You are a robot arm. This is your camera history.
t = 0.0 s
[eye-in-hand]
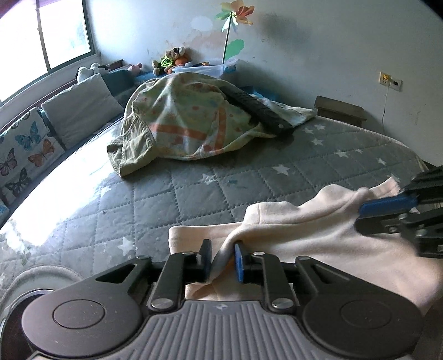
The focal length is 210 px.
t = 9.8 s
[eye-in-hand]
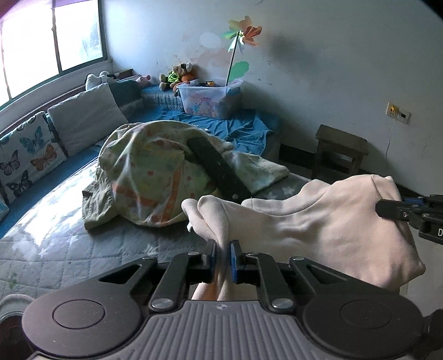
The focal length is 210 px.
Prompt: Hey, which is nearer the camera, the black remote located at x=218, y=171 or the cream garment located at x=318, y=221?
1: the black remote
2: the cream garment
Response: 2: the cream garment

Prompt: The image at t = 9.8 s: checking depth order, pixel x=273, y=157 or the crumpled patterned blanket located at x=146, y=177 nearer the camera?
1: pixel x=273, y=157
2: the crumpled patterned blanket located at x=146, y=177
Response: 2: the crumpled patterned blanket located at x=146, y=177

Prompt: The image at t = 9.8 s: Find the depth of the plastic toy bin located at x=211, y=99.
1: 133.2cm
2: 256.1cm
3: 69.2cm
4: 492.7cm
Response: 1: 133.2cm

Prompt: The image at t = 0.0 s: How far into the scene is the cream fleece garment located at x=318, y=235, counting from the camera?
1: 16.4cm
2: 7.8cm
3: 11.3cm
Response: 1: 16.4cm

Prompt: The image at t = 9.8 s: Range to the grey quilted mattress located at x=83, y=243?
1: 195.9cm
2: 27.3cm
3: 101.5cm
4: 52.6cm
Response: 2: 27.3cm

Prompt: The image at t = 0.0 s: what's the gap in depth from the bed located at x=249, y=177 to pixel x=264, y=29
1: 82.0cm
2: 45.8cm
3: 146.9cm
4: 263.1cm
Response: 1: 82.0cm

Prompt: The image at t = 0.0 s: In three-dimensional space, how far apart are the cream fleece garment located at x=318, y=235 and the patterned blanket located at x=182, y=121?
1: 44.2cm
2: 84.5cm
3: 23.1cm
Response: 3: 23.1cm

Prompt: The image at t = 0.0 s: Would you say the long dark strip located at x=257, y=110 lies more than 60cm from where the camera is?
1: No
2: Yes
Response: 1: No

